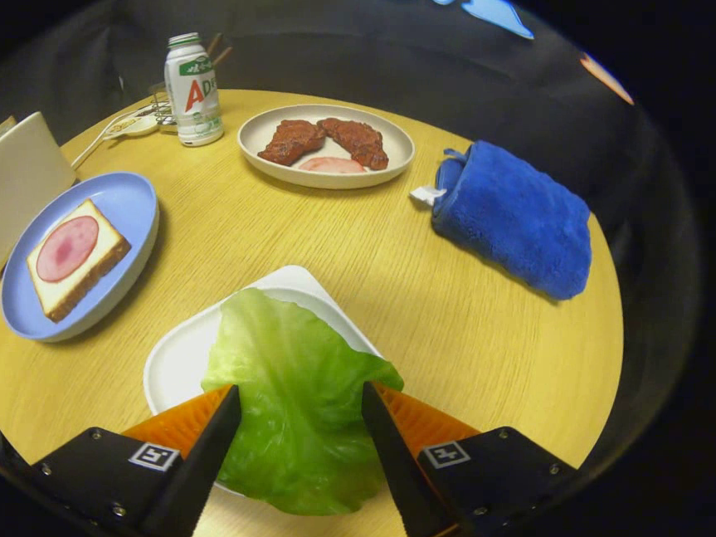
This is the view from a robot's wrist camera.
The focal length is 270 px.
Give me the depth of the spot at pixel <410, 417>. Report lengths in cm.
10.4
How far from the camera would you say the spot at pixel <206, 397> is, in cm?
10.5
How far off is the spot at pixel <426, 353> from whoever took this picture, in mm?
206
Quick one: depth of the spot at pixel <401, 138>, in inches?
13.4
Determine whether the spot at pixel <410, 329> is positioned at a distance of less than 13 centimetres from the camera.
nope
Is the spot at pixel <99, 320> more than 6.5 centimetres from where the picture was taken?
yep
